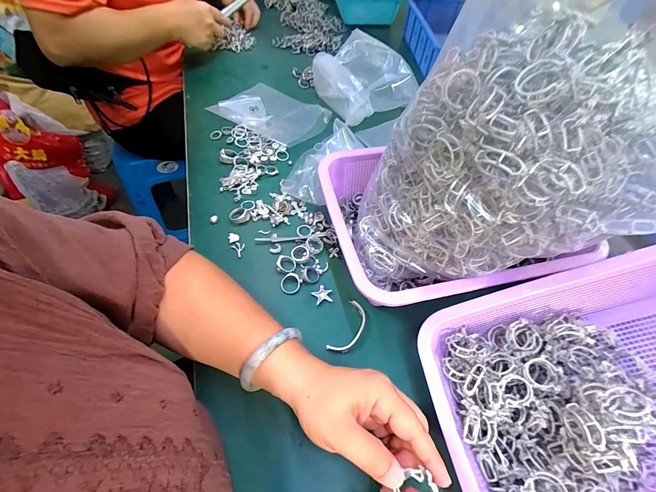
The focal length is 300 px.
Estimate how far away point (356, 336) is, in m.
0.339
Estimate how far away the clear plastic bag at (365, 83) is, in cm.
58.4
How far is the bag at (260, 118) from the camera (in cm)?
57.0
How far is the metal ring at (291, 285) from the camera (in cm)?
36.8
